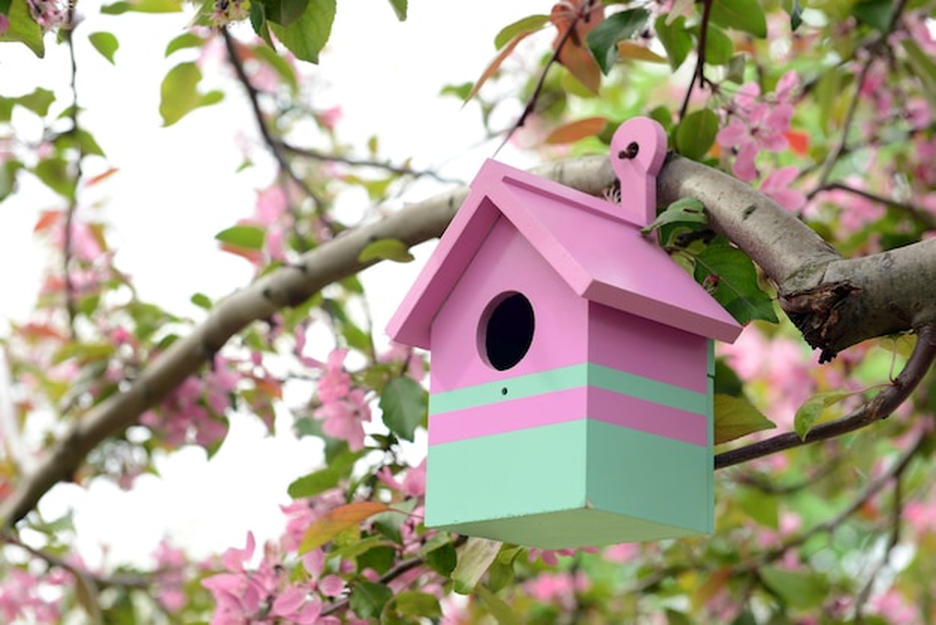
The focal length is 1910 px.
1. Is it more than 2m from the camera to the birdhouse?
No
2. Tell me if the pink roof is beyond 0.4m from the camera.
Yes
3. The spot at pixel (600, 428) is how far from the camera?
The camera is 0.817m from the spot at pixel (600, 428).
